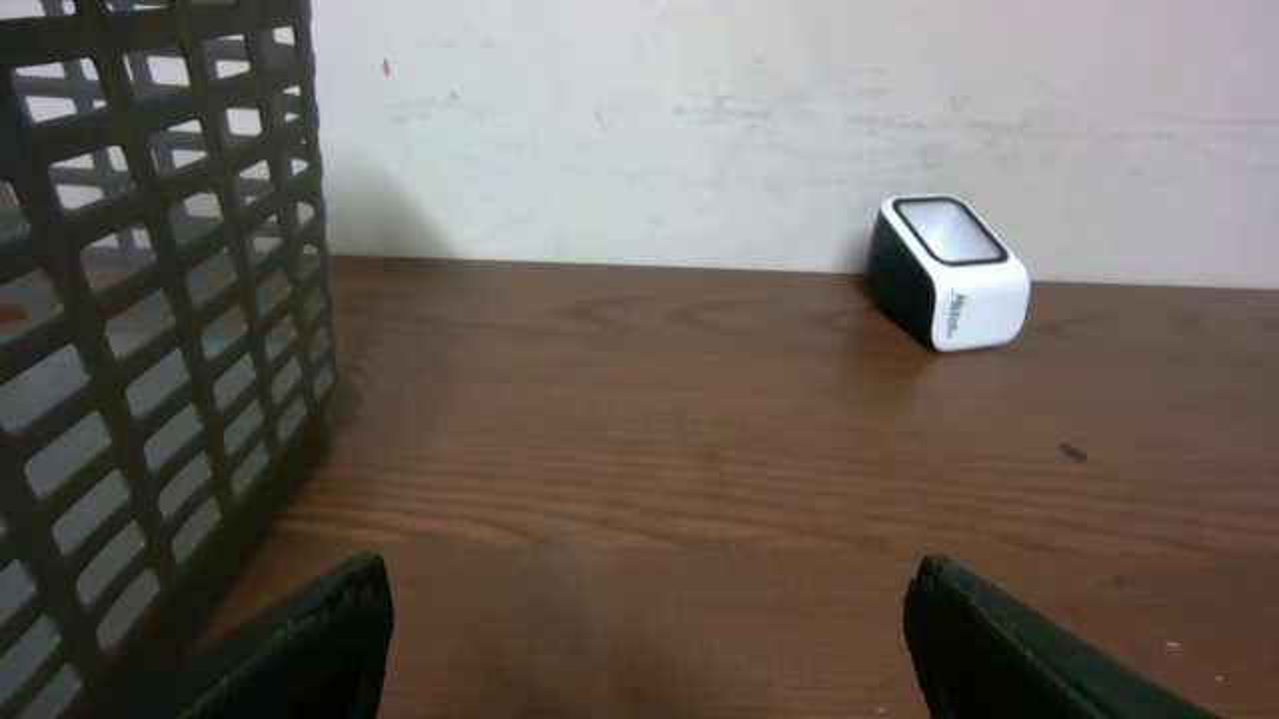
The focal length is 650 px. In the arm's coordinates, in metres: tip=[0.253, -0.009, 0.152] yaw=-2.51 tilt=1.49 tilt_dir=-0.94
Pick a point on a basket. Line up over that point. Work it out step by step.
Basket: pixel (166, 326)
Spot straight below the gripper: below the image
Error right in the image ≈ -0.157 m
Error up in the image ≈ 0.124 m
Image right, in the arm's axes = (cos(yaw), sin(yaw)) = (cos(-2.51), sin(-2.51)) = (-0.807, -0.590)
Image up, in the arm's axes = (-sin(yaw), cos(yaw)) = (0.590, -0.807)
Move = error right · image right + error up · image up = -0.157 · (-0.807, -0.590) + 0.124 · (0.590, -0.807) = (0.200, -0.007) m
New position = tip + move = (0.253, -0.009) + (0.200, -0.007) = (0.453, -0.016) m
Length of the move = √(0.200² + (-0.007)²) = 0.200 m
Already lined up (within 0.02 m)? 0.200 ≥ 0.02, so no
